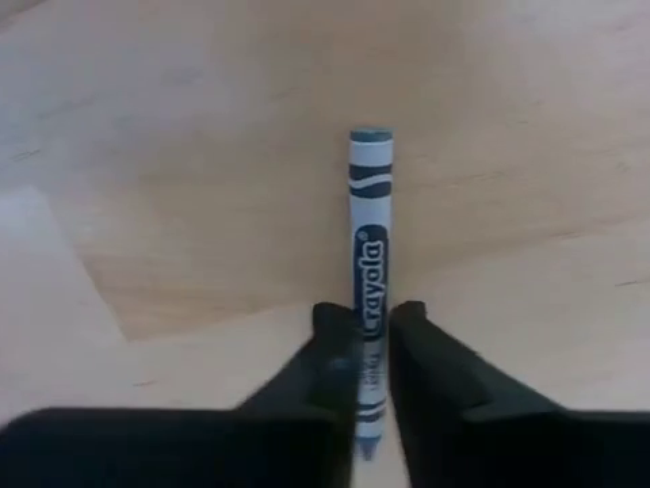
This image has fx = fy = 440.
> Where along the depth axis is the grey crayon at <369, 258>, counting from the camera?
Roughly 8.5 cm.
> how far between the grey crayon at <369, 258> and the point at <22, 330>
Roughly 8.3 cm.
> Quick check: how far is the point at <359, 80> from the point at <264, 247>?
Roughly 3.7 cm.
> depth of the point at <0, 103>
Roughly 8.1 cm.
